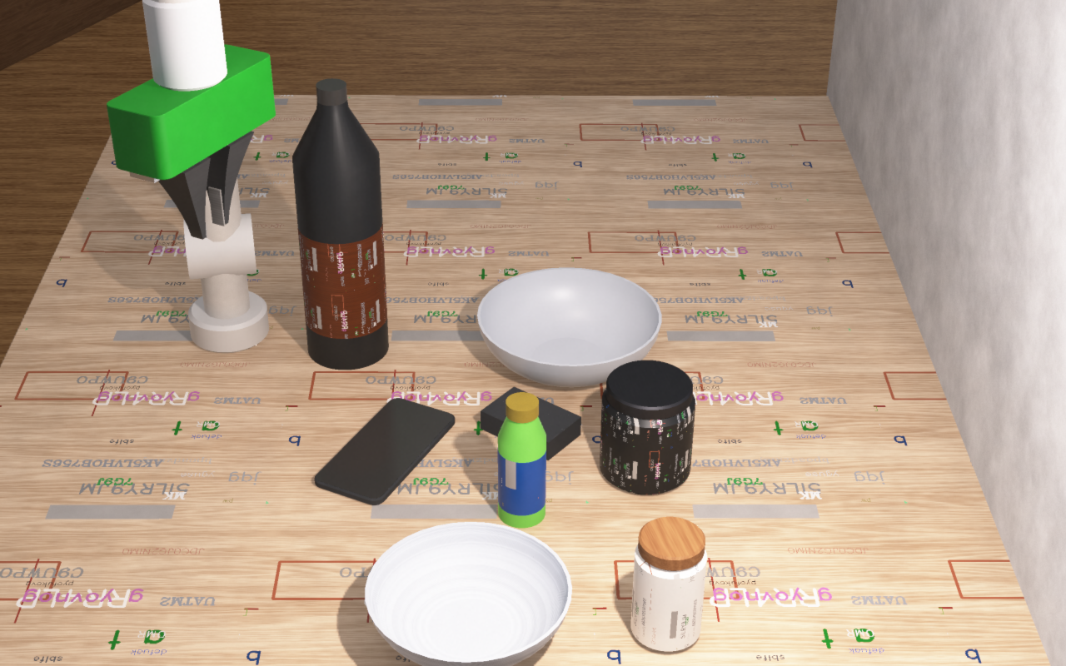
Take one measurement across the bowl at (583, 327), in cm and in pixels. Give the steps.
Real size ≈ 19.3 cm
Edges: (479, 327), (660, 327)
Apparent size = 660 − 479 = 181 px
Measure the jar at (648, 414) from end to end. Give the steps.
Real size ≈ 12.8 cm
Edges: (645, 495), (650, 361)
Apparent size = √((650 − 645)² + (495 − 361)²) = 134 px
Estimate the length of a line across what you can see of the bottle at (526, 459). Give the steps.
Real size ≈ 4.3 cm
Edges: (498, 459), (545, 459)
Apparent size = 545 − 498 = 47 px
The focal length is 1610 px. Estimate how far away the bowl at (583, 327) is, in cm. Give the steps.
Distance = focal length × real size / apparent size = 1610 × 19.3 / 181 = 171.7 cm
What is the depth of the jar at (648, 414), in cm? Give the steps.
Distance = focal length × real size / apparent size = 1610 × 12.8 / 134 = 153.8 cm
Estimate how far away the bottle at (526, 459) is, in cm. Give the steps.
Distance = focal length × real size / apparent size = 1610 × 4.3 / 47 = 147.3 cm
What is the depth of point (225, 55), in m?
1.26
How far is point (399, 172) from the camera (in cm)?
210.4
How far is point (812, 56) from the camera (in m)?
4.59
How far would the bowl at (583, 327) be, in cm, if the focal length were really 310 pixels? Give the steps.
Distance = focal length × real size / apparent size = 310 × 19.3 / 181 = 33.1 cm
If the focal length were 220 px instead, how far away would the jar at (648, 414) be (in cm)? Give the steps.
Distance = focal length × real size / apparent size = 220 × 12.8 / 134 = 21.0 cm
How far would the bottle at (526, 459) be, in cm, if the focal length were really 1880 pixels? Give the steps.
Distance = focal length × real size / apparent size = 1880 × 4.3 / 47 = 172.0 cm
